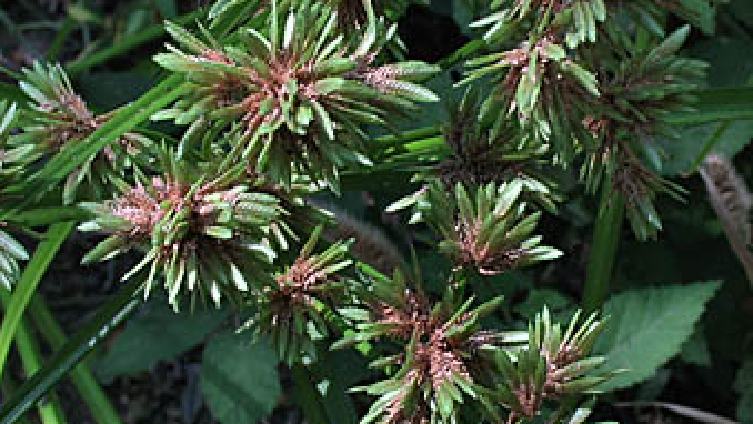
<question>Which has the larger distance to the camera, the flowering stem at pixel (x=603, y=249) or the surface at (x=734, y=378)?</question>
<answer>The surface at (x=734, y=378).</answer>
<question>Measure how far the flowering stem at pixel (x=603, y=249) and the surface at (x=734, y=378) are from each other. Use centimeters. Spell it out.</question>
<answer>Fifteen centimetres.</answer>
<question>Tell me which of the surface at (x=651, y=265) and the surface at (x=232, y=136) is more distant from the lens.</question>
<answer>The surface at (x=651, y=265).</answer>
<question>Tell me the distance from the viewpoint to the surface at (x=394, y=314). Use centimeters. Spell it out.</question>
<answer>Thirty-five centimetres.</answer>
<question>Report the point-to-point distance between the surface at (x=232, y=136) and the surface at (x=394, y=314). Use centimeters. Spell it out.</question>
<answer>Five centimetres.</answer>
